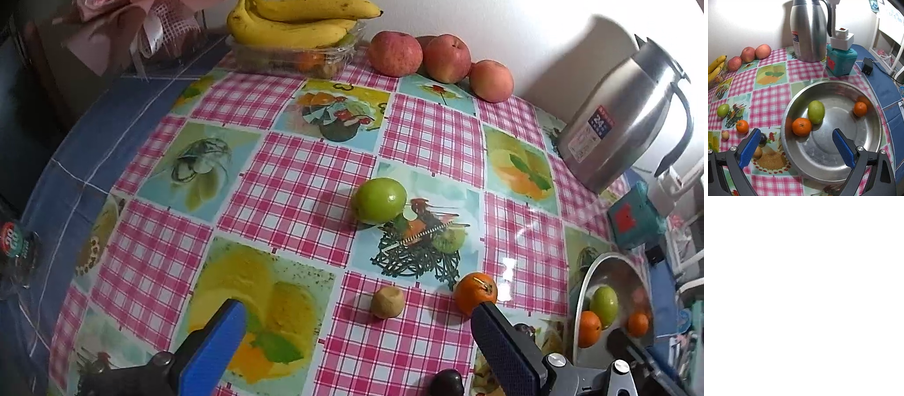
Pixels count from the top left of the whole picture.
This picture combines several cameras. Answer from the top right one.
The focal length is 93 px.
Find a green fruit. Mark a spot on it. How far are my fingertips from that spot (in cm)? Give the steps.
Where the fingertips would meet: pixel (796, 129), depth ≈ 12.9 cm
Green fruit: pixel (816, 111), depth ≈ 18.3 cm
Ahead = object depth − fingertip depth = 18.3 − 12.9 = 5.4 cm
Right of the fingertips ≈ 3.9 cm
Down from the fingertips ≈ -2.0 cm
Total distance = √(ahead² + right² + down²) = √(5.4² + 3.9² + (-2.0)²) = 7.0 cm
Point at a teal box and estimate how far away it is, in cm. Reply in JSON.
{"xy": [841, 63], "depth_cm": 21.7}
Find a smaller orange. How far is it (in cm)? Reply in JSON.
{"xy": [860, 109], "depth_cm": 17.9}
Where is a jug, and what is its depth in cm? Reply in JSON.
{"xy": [808, 30], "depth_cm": 21.3}
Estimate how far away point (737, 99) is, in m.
0.274
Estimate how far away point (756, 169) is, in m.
0.164
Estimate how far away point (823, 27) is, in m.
0.206
